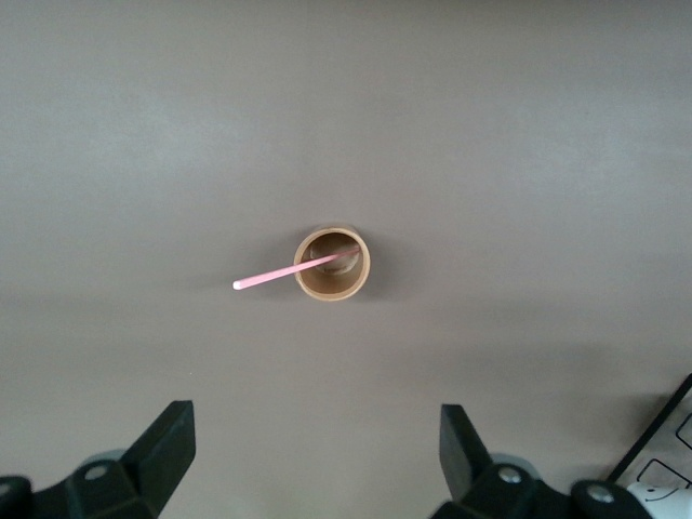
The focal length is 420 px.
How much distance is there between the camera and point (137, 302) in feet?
1.911

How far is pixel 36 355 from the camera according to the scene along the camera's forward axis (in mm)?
592

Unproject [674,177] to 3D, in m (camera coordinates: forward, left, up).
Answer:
(0.566, -0.445, 0.114)

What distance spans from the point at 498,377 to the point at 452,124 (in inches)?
14.28

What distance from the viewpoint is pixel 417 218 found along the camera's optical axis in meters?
0.571

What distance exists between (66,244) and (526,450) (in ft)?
2.372

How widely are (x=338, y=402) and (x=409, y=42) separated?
502 millimetres

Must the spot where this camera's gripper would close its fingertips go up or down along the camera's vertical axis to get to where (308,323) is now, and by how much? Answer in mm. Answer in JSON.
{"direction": "down", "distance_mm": 28}

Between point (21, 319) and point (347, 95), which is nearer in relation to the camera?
point (347, 95)

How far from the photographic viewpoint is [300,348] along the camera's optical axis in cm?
59.5

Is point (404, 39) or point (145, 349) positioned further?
point (145, 349)

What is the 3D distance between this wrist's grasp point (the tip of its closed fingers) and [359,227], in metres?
0.422

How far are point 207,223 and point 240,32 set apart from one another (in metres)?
0.250

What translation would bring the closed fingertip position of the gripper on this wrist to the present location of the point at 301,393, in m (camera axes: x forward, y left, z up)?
(0.440, 0.058, -0.131)

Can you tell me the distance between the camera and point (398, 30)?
1.759ft

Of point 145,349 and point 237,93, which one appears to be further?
point 145,349

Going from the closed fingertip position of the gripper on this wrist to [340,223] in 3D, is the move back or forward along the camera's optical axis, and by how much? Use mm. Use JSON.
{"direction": "forward", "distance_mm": 406}

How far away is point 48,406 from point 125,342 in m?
0.155

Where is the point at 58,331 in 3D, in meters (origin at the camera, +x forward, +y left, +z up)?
(0.587, 0.411, -0.100)

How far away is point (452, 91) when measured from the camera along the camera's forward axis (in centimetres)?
54.7

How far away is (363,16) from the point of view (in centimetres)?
53.3

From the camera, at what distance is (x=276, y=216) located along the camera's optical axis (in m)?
0.568

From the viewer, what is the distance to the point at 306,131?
55.3cm

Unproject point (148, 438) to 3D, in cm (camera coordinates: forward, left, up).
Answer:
(12.3, 5.9, -5.3)

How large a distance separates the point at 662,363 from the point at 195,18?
2.637 feet
